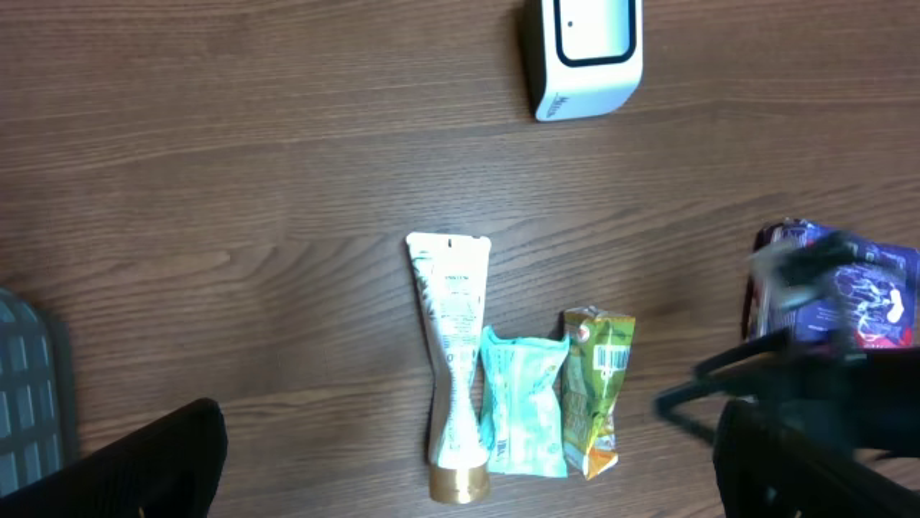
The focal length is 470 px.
**On which side, left or right, of the fingers is the green tea packet at column 598, row 330?**
Right.

**How far past the fingertips, in the pointing direction, is the green tea packet at column 598, row 330? No need to be exact.**
24 cm.

**From the tips of the fingers, how far is it to the white tube? No need to be exact.**
30 cm.

